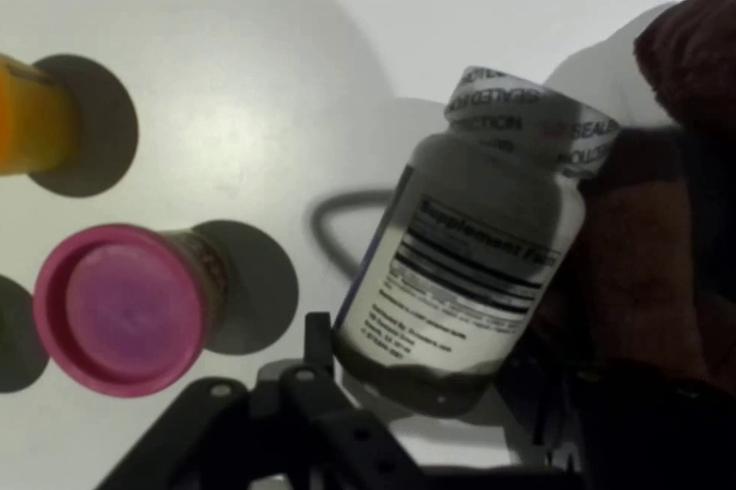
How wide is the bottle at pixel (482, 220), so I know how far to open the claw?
4.1 cm

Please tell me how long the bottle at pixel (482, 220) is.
8.1 cm

